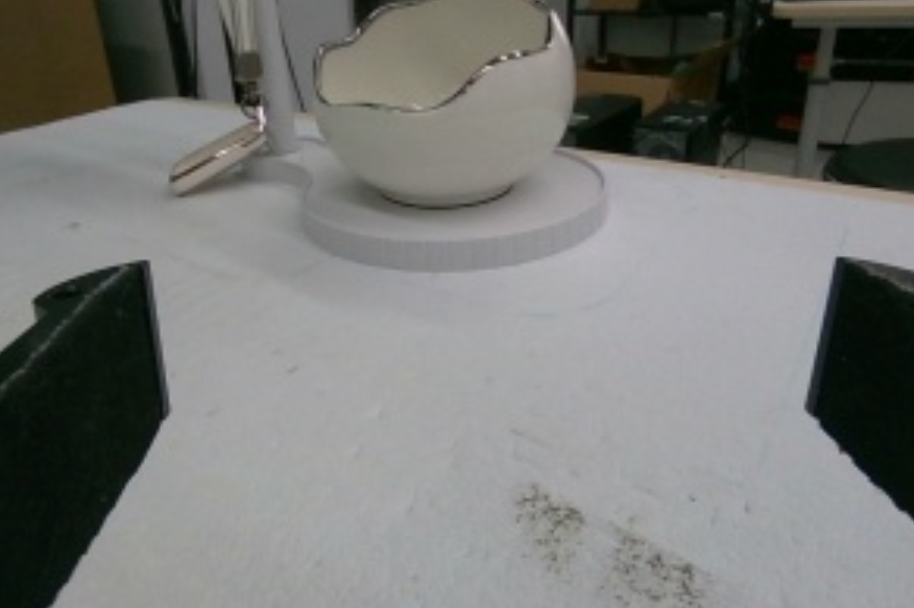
The white bowl measures 4.8 inches across.
The estimated depth of the white bowl from the camera is 11.9 inches.
